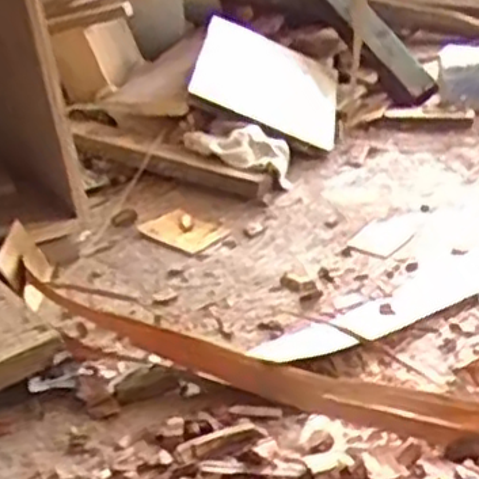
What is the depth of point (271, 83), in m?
1.23
